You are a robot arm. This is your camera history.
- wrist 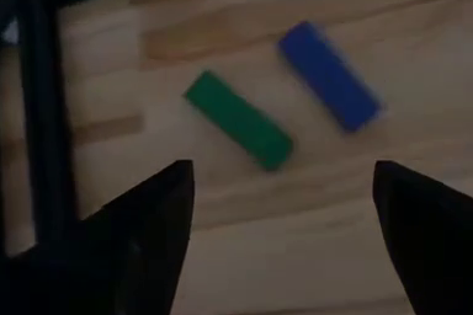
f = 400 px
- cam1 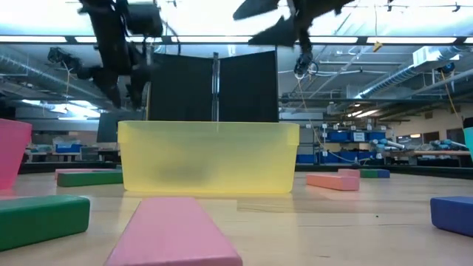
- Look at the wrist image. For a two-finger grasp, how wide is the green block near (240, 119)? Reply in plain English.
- The green block near (240, 119) is roughly 1.0 inches across.
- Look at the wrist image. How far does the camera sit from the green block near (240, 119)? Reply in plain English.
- The green block near (240, 119) appears at a camera distance of 10.0 inches.
